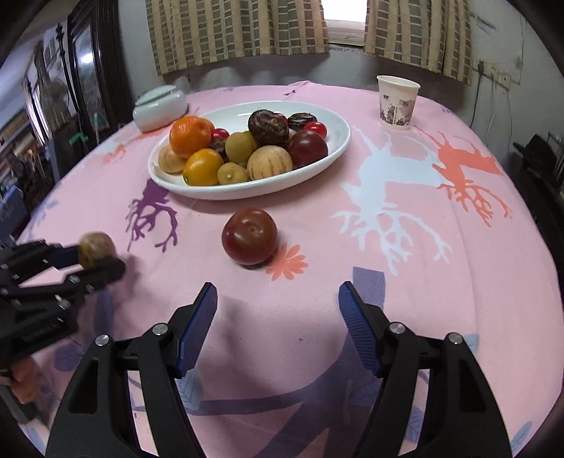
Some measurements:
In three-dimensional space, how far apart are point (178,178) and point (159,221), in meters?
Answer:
0.060m.
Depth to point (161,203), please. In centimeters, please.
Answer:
21.3cm.
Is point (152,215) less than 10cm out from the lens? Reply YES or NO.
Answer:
NO.
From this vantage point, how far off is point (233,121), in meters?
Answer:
0.322m.
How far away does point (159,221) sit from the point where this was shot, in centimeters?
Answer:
19.4cm.
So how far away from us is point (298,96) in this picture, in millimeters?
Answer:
393mm.
